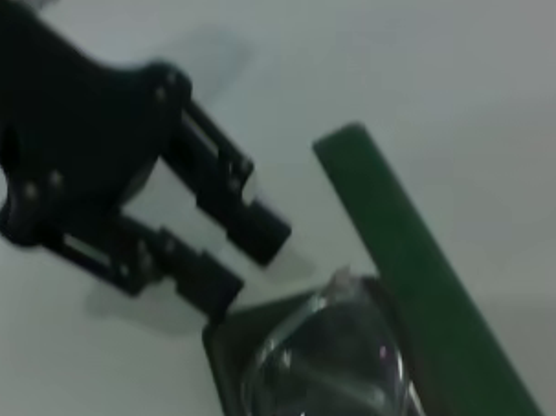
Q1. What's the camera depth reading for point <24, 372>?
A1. 15.2 inches.

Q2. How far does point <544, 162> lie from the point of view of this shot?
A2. 16.9 inches.

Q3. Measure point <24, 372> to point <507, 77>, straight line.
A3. 9.3 inches.

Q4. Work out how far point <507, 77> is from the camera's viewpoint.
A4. 18.9 inches.

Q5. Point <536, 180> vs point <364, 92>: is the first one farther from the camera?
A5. No.

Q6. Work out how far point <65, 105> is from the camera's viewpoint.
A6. 12.9 inches.

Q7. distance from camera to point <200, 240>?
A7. 16.9 inches.

